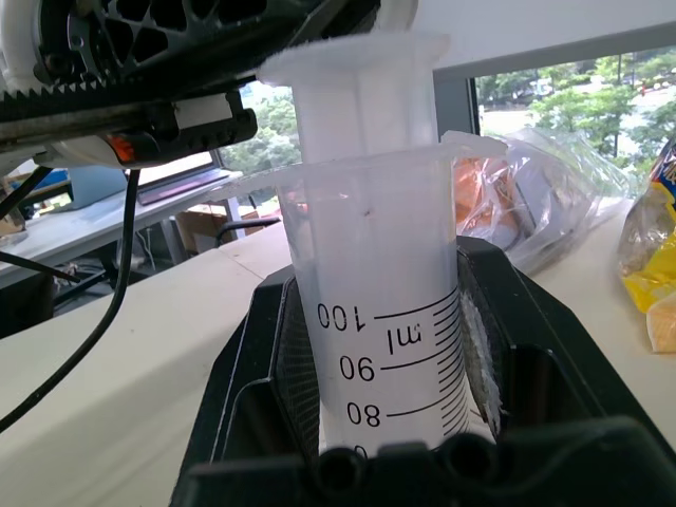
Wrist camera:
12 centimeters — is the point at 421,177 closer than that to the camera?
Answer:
Yes.
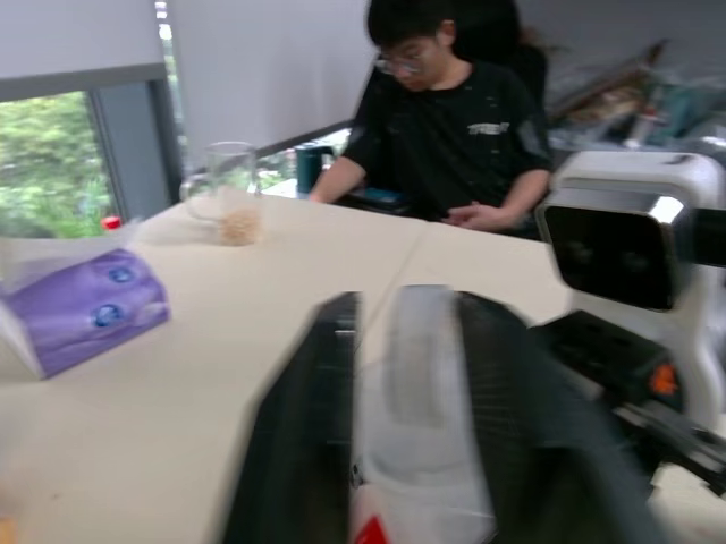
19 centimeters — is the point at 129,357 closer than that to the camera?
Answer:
No.
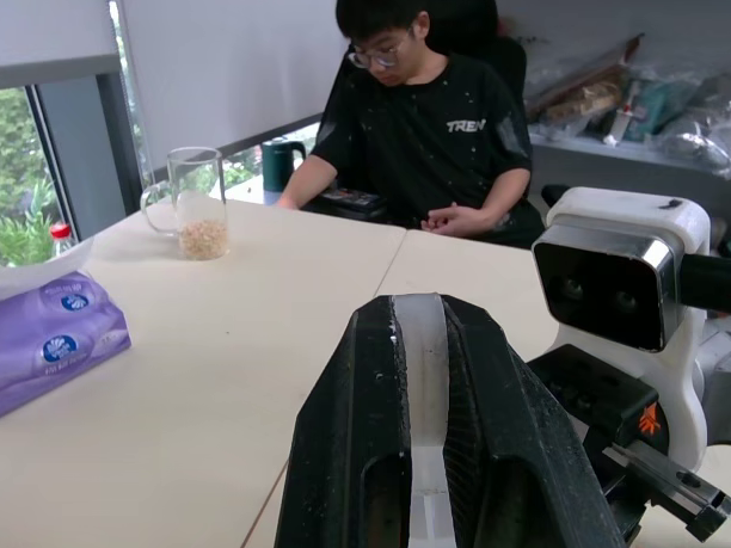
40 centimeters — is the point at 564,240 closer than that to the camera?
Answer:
Yes.
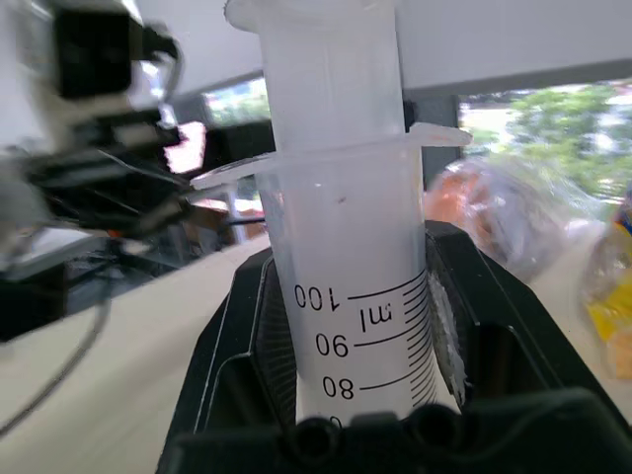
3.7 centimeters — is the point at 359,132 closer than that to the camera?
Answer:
No.
